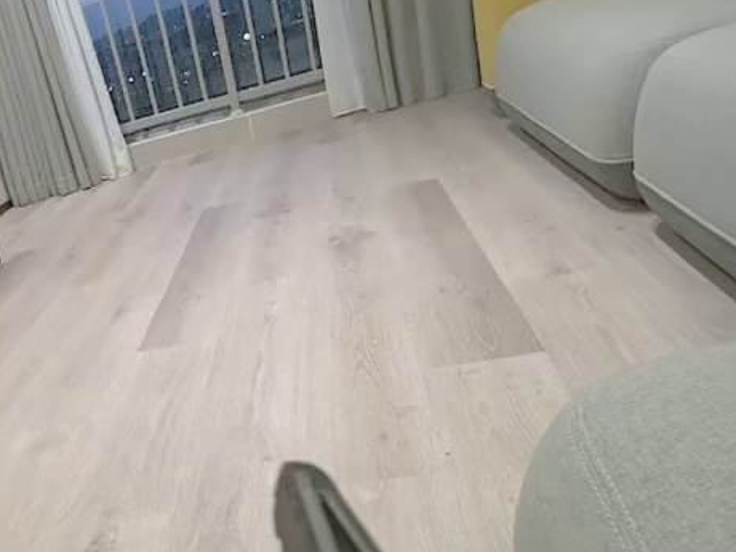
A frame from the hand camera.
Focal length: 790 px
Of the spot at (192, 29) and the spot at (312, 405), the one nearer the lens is the spot at (312, 405).
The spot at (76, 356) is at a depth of 169 cm.
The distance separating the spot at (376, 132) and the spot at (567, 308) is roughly 196 cm.
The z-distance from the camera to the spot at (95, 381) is 153 cm.
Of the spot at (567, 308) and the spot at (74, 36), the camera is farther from the spot at (74, 36).
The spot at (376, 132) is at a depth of 335 cm.
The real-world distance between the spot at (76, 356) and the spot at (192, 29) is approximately 263 cm.
